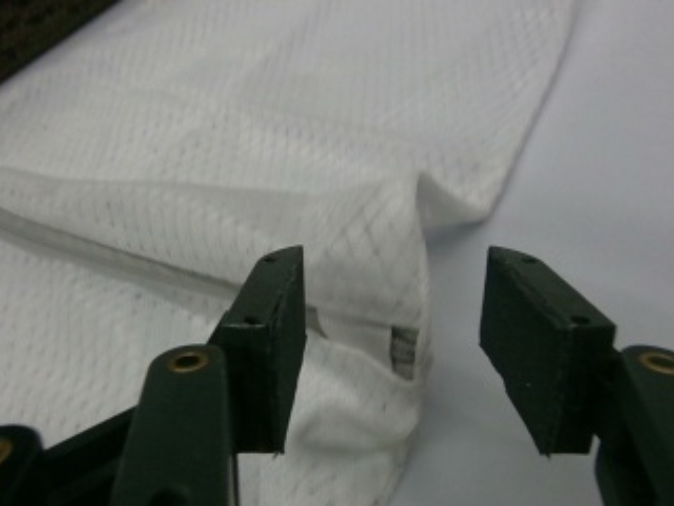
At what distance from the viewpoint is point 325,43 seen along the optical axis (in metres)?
0.25

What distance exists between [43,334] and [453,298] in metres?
0.15

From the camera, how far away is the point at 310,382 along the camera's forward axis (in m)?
0.12

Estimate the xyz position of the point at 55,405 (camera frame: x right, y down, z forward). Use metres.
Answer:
(-0.094, 0.051, 0.157)

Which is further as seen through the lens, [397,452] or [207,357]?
[397,452]

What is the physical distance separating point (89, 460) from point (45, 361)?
5.03 inches

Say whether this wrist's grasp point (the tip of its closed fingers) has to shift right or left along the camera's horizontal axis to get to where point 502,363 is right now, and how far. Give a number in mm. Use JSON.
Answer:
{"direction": "right", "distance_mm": 19}

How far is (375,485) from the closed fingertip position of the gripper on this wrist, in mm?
57

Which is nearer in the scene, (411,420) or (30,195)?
(411,420)

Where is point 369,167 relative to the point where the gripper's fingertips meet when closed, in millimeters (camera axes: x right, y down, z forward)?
(0, -42, 79)

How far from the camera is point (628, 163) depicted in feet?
0.56

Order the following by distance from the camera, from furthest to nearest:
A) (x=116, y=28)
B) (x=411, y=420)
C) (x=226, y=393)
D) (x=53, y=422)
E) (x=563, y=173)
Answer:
1. (x=116, y=28)
2. (x=563, y=173)
3. (x=53, y=422)
4. (x=411, y=420)
5. (x=226, y=393)

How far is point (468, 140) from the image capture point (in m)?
0.19

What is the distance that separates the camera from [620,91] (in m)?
0.19

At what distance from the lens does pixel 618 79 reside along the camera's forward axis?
198 mm

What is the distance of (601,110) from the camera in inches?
7.42

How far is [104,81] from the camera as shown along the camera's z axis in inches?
10.63

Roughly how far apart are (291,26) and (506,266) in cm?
23.4

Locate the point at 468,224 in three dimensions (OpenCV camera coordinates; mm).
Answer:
(49, -11, 167)

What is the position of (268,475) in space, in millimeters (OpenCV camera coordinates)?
(-18, 59, 121)

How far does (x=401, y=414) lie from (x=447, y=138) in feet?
0.41

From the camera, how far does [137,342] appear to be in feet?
0.54

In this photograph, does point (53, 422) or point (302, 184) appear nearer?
point (53, 422)

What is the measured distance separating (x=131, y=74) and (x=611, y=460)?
0.955ft

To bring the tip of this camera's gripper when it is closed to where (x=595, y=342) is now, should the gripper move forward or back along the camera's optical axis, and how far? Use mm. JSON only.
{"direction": "back", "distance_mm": 44}

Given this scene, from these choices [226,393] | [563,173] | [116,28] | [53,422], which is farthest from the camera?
[116,28]

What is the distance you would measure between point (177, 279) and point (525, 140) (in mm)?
148
